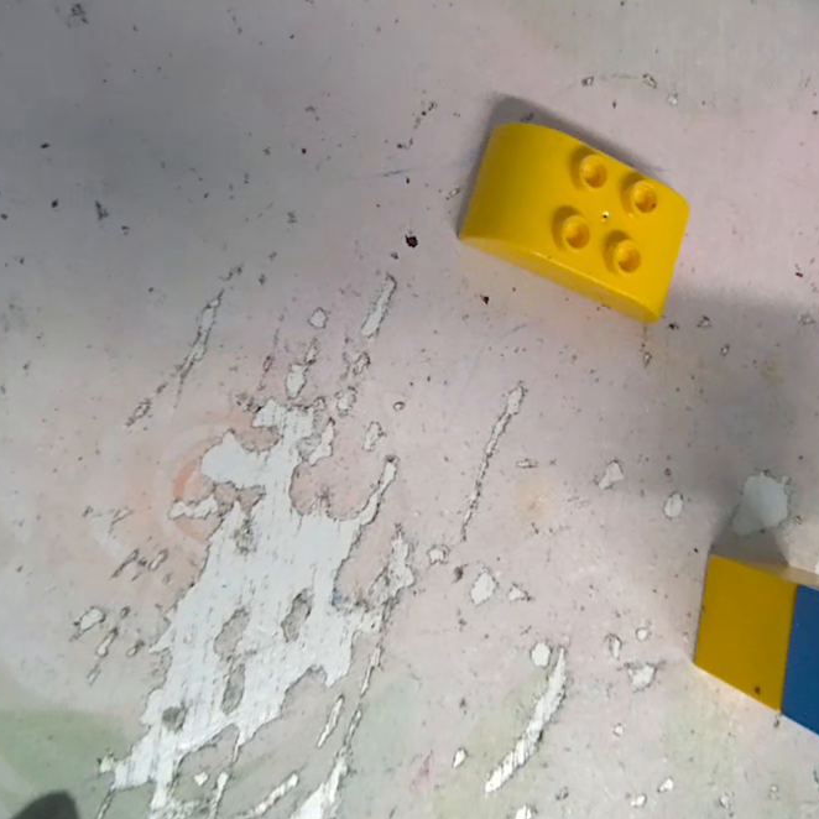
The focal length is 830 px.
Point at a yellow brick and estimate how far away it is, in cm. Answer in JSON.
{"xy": [573, 218], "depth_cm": 21.5}
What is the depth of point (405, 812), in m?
0.217
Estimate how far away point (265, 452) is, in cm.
20.6
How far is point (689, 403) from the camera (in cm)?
25.1
